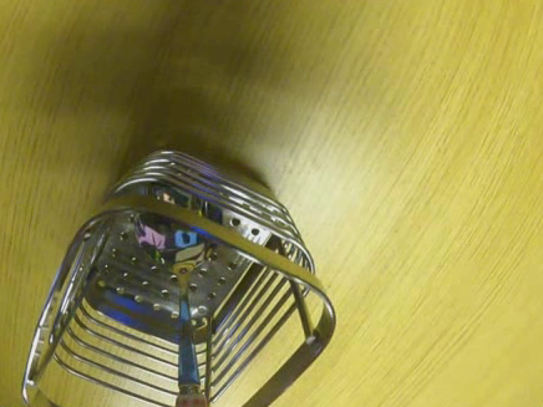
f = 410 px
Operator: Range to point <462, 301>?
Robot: 226 millimeters
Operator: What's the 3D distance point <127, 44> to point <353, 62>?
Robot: 99 millimeters
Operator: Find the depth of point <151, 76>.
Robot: 169 millimeters
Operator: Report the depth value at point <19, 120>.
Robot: 168 millimeters
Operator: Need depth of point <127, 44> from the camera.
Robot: 163 millimeters
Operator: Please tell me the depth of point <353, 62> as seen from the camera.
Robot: 175 millimeters
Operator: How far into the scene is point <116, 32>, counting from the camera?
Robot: 161 millimeters
